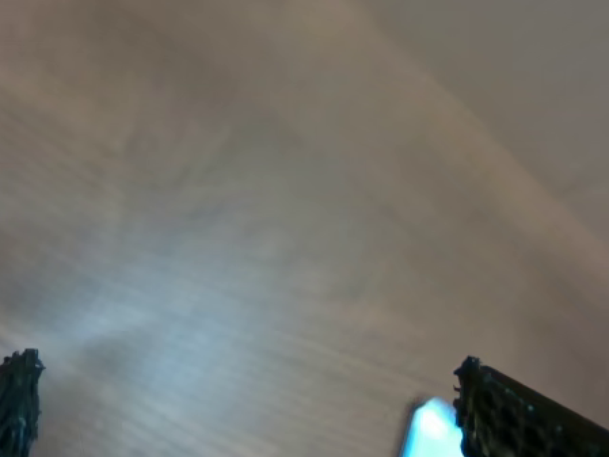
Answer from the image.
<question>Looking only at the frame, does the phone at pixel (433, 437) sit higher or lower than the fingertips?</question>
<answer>Lower</answer>
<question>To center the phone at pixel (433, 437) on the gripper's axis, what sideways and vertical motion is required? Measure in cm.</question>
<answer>Right 12.6 cm, then down 19.3 cm</answer>
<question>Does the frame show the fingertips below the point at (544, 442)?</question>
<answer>No</answer>
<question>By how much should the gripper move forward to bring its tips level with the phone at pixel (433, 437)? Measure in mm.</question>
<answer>About 139 mm</answer>
